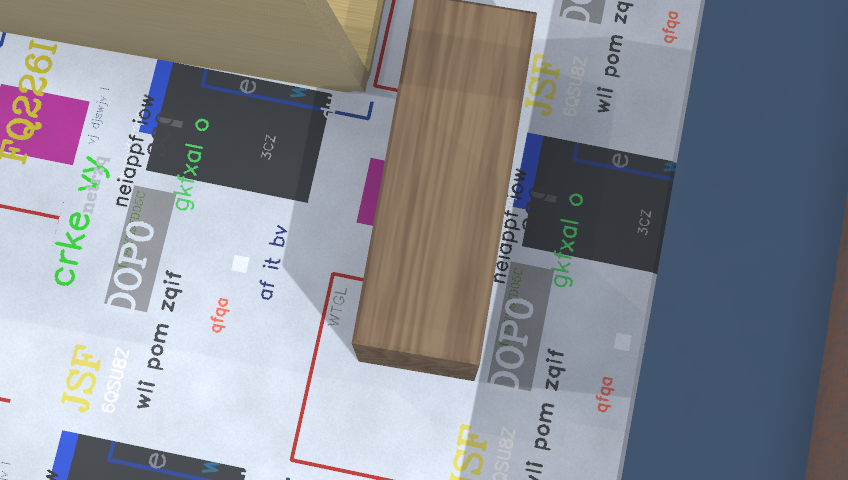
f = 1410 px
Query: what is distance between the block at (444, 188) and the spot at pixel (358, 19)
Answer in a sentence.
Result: The Euclidean distance from the block at (444, 188) to the spot at pixel (358, 19) measures 10.0 cm.
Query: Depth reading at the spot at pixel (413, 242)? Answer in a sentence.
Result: The spot at pixel (413, 242) appears at a camera distance of 50.8 cm.
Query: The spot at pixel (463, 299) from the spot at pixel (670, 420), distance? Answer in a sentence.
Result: The vector from the spot at pixel (463, 299) to the spot at pixel (670, 420) has a length of 78.3 cm.
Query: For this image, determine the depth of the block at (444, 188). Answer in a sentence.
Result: The block at (444, 188) appears at a camera distance of 51.2 cm.
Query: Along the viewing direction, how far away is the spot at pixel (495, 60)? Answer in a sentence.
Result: The depth at the spot at pixel (495, 60) is 52.2 cm.
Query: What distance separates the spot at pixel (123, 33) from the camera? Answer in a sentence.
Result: The spot at pixel (123, 33) lies at roughly 51.4 cm from the camera.
